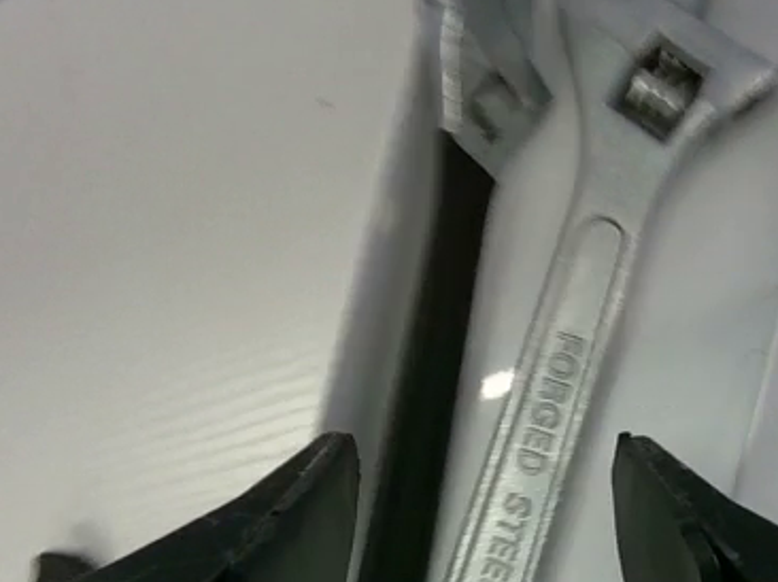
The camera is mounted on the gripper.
Given the fingertips' 12 centimetres straight-line range, does the silver adjustable wrench located at (600, 287) lie in range? Reply YES or NO.
YES.
gripper needs to avoid the black-handled adjustable wrench located at (441, 330) — move left or right?
Right.
